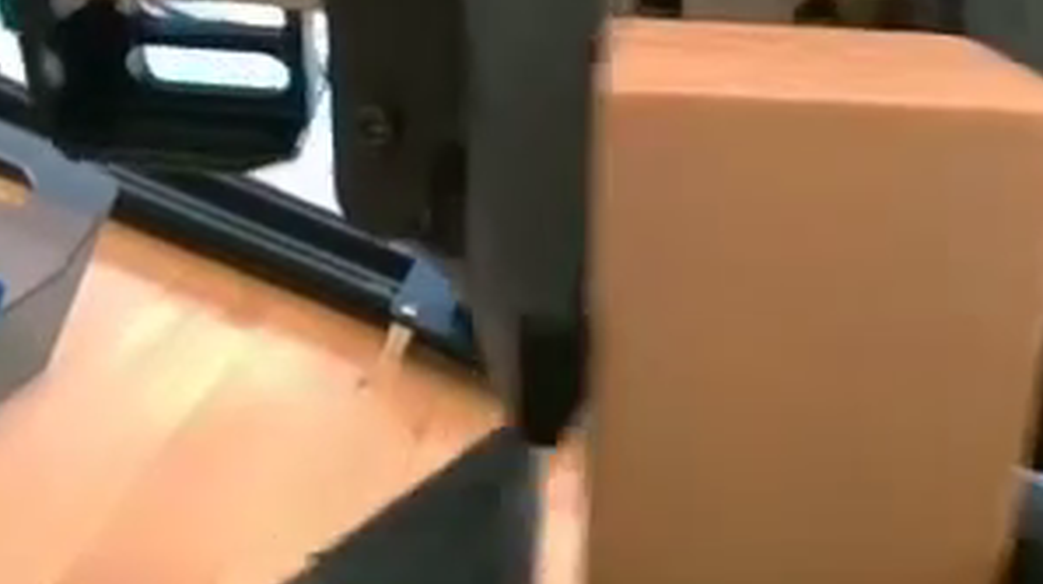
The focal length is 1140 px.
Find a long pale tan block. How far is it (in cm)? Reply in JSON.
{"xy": [841, 169], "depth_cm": 7.8}
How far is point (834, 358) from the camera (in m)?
0.083
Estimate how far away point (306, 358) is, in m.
0.558
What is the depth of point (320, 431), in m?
0.514
